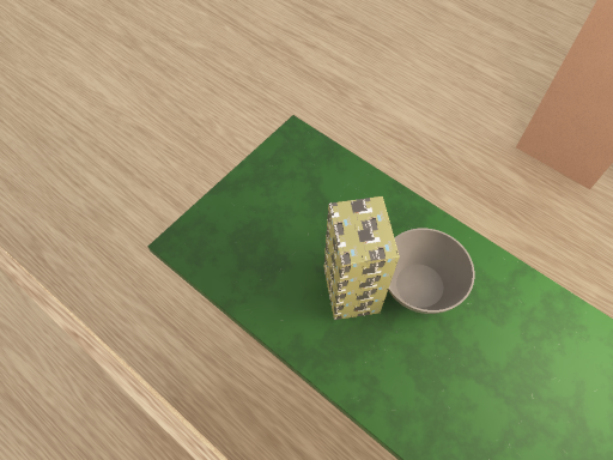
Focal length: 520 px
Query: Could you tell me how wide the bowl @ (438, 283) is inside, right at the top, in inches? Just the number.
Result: 7.0
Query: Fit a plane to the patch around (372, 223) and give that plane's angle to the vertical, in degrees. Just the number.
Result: 90
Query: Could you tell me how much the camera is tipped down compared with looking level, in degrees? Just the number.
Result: 60
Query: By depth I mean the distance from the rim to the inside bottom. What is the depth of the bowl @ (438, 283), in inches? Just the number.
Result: 3.3
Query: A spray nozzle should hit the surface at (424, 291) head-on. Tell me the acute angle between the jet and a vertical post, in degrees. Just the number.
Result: 0
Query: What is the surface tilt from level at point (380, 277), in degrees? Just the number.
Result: 90
